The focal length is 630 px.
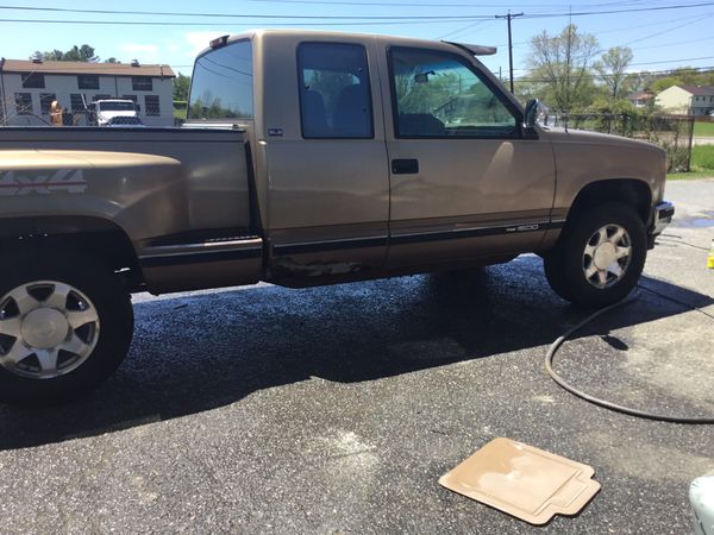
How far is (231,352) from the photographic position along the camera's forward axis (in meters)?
4.35

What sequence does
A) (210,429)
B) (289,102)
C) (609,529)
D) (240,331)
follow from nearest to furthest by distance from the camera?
(609,529)
(210,429)
(289,102)
(240,331)

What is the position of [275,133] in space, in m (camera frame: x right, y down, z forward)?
(-0.49, -0.81, 3.81)

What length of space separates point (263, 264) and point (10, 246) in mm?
1410

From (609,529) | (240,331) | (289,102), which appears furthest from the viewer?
(240,331)

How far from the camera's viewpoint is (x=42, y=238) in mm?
3410

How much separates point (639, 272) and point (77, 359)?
170 inches

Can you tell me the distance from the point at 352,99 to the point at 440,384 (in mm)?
1901

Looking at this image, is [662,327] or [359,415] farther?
[662,327]

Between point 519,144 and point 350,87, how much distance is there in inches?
52.9

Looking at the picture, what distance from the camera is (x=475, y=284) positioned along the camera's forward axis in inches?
241

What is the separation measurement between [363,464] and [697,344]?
2.88m

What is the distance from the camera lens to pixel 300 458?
9.82ft

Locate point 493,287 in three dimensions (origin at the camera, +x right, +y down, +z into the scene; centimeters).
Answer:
(130, 19, 604)

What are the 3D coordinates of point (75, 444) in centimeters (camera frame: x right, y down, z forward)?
(-139, 87, 312)

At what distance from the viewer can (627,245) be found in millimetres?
5176

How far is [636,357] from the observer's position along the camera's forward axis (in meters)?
4.25

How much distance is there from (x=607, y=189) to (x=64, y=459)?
4.33 m

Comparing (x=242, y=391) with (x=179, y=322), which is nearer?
(x=242, y=391)

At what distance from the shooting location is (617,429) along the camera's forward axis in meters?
3.27

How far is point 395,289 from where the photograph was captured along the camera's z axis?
598cm

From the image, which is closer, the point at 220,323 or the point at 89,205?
the point at 89,205

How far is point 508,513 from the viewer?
102 inches
